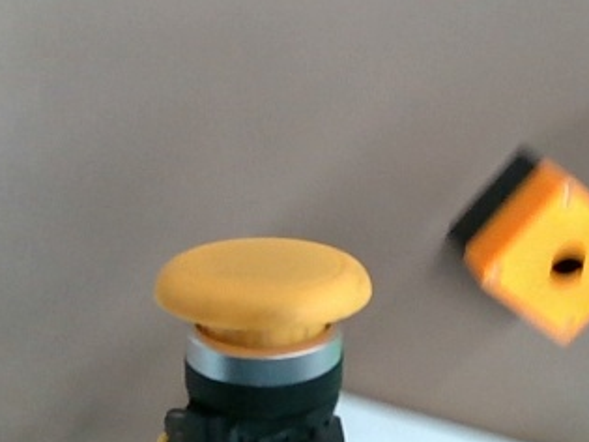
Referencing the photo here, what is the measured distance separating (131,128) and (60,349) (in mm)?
159

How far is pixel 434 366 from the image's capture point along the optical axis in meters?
0.517

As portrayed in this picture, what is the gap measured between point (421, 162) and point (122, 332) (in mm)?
221

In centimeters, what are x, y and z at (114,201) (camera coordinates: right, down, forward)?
(-10.6, -1.1, 43.3)

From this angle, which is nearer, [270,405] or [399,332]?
[270,405]

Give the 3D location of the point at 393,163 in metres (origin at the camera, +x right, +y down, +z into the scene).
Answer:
(0.061, -0.035, 0.445)

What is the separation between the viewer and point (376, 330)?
0.498 meters

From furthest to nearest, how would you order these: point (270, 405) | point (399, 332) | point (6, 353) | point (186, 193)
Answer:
point (399, 332) → point (6, 353) → point (186, 193) → point (270, 405)

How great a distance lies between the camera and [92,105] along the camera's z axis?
1.337 ft

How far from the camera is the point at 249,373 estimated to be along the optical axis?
5.02 inches

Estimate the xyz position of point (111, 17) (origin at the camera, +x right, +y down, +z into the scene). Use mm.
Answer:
(-97, -108, 389)

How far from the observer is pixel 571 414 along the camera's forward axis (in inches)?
21.87

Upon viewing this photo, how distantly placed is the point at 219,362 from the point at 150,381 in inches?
15.04

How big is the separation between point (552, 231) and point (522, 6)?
130 millimetres

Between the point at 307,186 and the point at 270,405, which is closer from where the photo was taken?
the point at 270,405

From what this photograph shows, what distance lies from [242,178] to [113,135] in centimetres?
7.8

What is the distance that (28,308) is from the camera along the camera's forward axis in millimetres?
457

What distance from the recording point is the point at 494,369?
0.526m

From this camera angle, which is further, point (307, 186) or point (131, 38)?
point (307, 186)

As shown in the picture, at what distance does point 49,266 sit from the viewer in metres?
0.446

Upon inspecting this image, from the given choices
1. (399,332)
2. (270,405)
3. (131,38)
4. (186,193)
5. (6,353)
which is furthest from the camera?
(399,332)

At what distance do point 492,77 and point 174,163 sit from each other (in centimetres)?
19.5

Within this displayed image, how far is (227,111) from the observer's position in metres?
0.418
